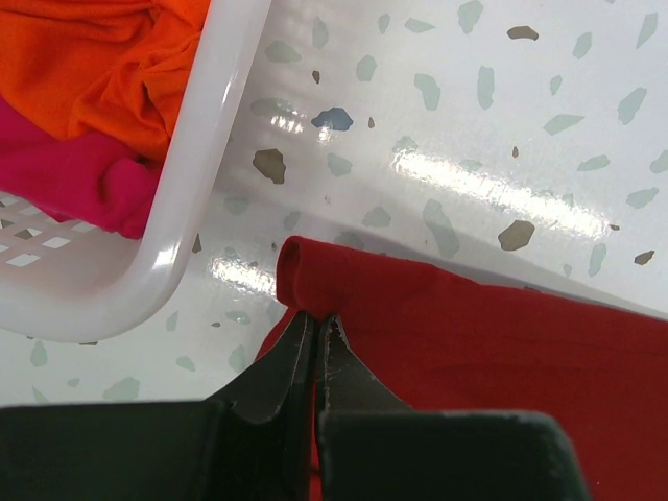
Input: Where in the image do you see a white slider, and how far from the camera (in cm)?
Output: not visible
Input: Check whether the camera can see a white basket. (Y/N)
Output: Y
